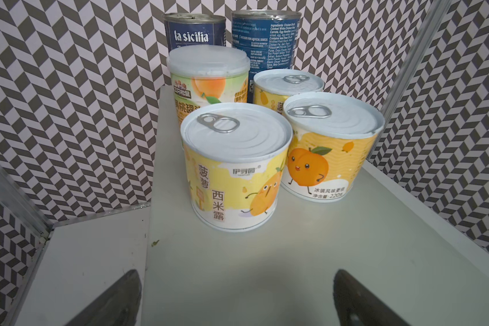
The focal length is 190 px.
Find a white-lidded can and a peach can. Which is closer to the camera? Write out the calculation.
White-lidded can: pixel (235, 137), depth ≈ 12.7 cm
Peach can: pixel (208, 70), depth ≈ 15.5 cm
Comparison: 12.7 < 15.5
Closer to the camera: white-lidded can
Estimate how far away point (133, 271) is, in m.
0.09
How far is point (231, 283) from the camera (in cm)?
11.8
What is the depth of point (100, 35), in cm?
38.2
